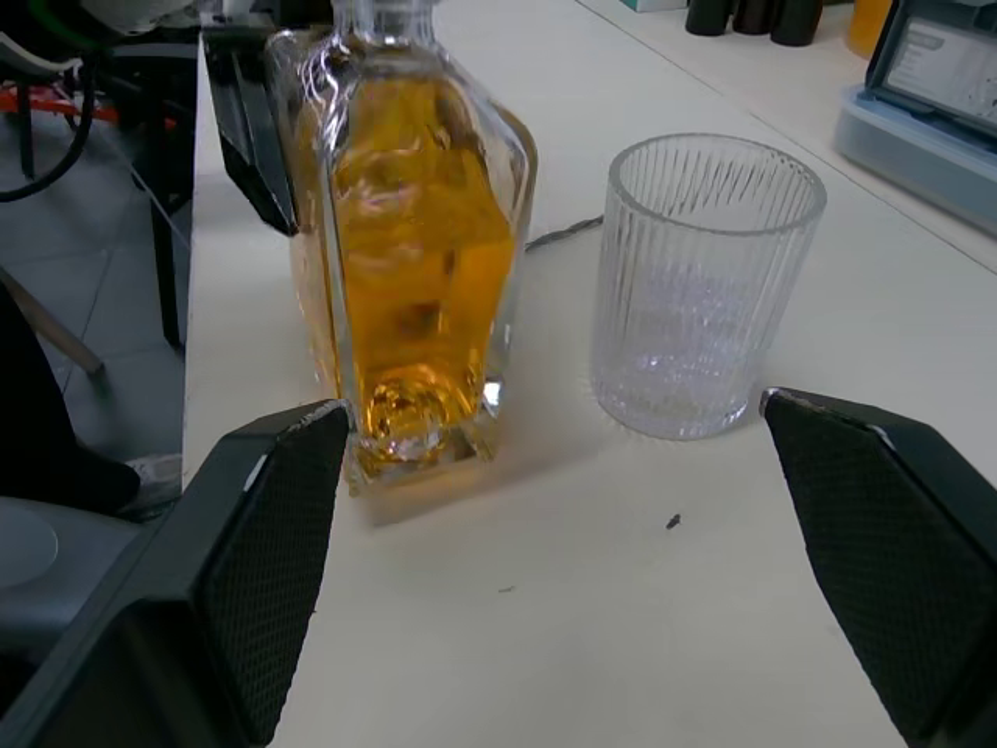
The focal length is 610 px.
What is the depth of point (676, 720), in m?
0.165
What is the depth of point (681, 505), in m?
0.217
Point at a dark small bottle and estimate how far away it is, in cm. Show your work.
Pixel: (798, 31)
Endpoints: (773, 23), (818, 23)
Apparent span = 818 - 773 = 45 px
Actual span: about 3.8 cm
Distance from the camera = focal length * actual span / apparent span = 610 * 3.8 / 45 = 51.5 cm
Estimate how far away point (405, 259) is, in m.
0.160
